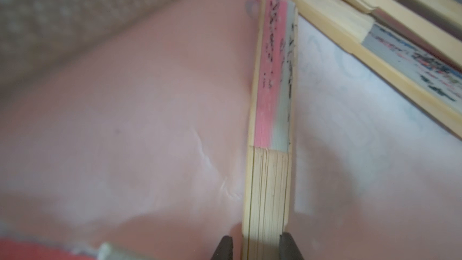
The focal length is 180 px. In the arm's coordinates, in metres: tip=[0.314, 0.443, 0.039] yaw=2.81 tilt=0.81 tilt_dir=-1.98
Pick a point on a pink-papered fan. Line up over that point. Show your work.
Pink-papered fan: pixel (269, 191)
Spot straight below the gripper: (244, 243)
Offset right in the picture ~ 0.014 m
Offset up in the picture ~ 0.025 m
Picture right, in the arm's axes = (cos(yaw), sin(yaw)) = (cos(2.81), sin(2.81)) = (-0.946, 0.326)
Picture up, in the arm's axes = (-sin(yaw), cos(yaw)) = (-0.326, -0.946)
Move = offset right * picture right + offset up * picture up = 0.014 * (-0.946, 0.326) + 0.025 * (-0.326, -0.946) = (-0.021, -0.019) m
New position = tip + move = (0.314, 0.443) + (-0.021, -0.019) = (0.293, 0.424) m
Distance to move = sqrt((-0.021)**2 + (-0.019)**2) = 0.028 m
Lined up before moving (within 0.02 m)? 0.028 >= 0.02, so no
